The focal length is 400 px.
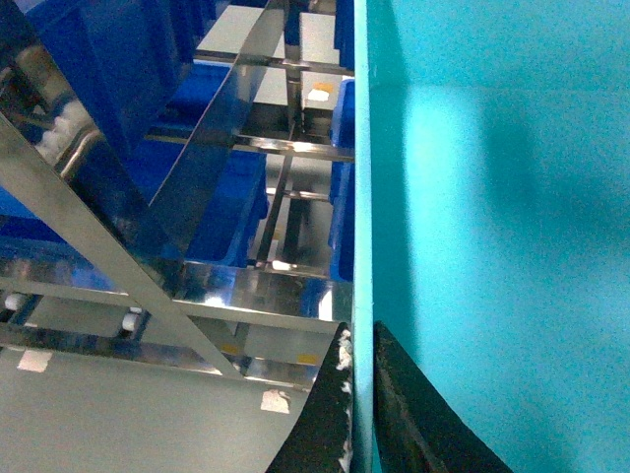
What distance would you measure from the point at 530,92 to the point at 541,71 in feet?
0.042

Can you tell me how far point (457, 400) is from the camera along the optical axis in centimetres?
16.5

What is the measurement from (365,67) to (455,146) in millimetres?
117

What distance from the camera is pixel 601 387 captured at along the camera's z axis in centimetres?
17.0

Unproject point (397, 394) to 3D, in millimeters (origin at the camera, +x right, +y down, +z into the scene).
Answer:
(14, 28, 74)

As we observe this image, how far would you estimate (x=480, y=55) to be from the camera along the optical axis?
0.676 feet

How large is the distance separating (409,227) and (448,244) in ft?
0.067

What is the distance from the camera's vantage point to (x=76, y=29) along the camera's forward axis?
0.311 m

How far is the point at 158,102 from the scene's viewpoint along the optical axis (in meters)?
0.464

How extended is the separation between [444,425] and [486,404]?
115 mm

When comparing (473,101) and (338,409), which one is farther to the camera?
(473,101)

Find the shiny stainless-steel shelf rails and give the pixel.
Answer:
[246, 286]

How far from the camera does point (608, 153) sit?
211mm

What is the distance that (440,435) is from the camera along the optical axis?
0.065m

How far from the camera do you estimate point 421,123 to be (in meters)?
0.219

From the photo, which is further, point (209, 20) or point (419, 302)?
point (209, 20)

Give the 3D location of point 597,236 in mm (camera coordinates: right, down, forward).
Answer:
(137, -4, 195)

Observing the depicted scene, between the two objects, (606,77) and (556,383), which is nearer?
(556,383)
